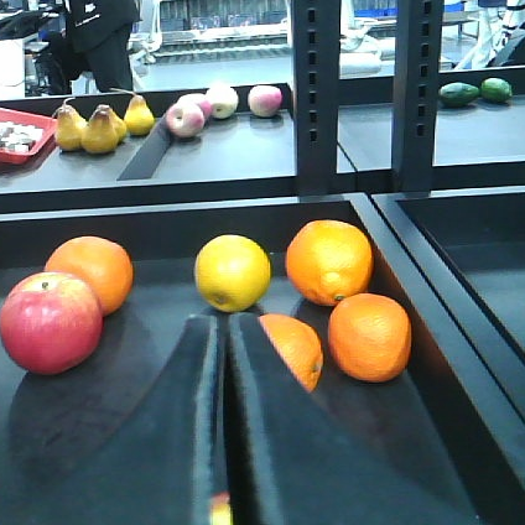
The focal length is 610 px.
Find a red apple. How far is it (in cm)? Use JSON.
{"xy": [265, 98], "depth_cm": 143.4}
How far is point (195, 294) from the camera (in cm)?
72.6
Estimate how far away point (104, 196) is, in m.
0.894
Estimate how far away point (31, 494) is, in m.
0.461
